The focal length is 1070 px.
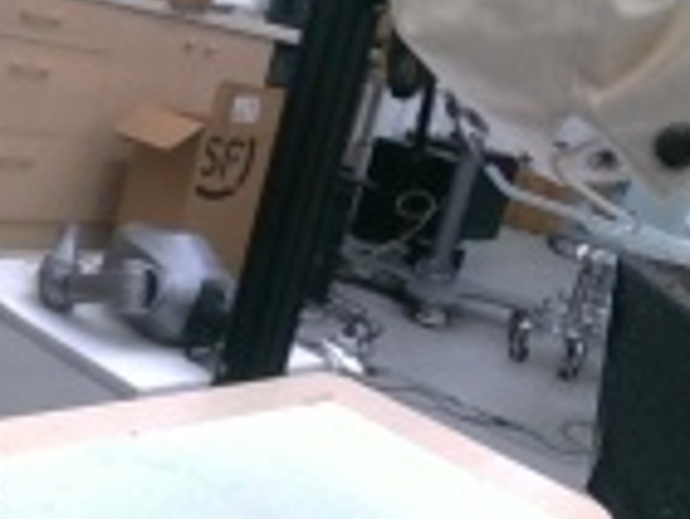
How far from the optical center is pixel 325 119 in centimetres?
156.3

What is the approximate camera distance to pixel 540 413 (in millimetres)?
3117

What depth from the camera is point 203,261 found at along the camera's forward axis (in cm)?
270.7

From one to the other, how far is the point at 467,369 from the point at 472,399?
0.27m

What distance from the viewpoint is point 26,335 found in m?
2.57

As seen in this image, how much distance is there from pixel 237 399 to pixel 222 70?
3083mm

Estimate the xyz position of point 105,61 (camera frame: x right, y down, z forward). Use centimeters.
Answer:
(-76.9, -63.1, 332.5)

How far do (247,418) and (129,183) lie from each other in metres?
2.84

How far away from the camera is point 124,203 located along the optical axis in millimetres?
3462

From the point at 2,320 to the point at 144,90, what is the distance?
1.14m

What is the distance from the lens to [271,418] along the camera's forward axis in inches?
27.99

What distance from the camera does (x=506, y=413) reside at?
3.03 metres

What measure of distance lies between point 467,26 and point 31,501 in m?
0.33

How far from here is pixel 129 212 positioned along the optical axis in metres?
3.46

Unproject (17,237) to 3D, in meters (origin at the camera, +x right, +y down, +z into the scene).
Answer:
(-1.041, -0.070, 3.261)

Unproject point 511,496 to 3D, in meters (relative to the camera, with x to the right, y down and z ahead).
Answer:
(0.103, 0.152, 0.697)

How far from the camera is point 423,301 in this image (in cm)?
383.7
